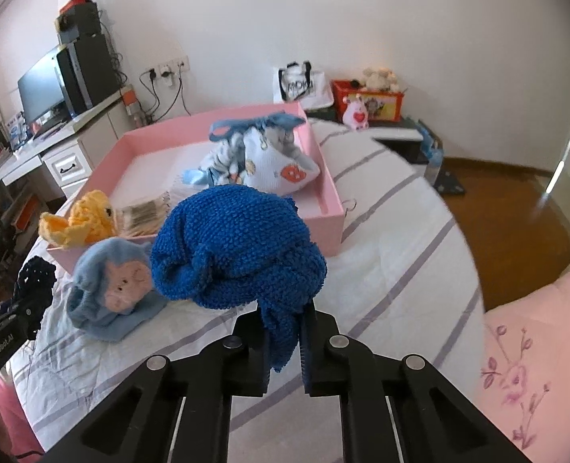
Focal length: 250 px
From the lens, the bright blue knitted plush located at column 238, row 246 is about 7.6 centimetres away.
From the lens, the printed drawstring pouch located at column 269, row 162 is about 21.1 centimetres away.
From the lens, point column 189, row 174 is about 26.9 centimetres away.
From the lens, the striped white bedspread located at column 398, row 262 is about 20.1 centimetres away.
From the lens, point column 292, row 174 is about 21.8 centimetres away.
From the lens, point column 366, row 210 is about 24.6 centimetres away.
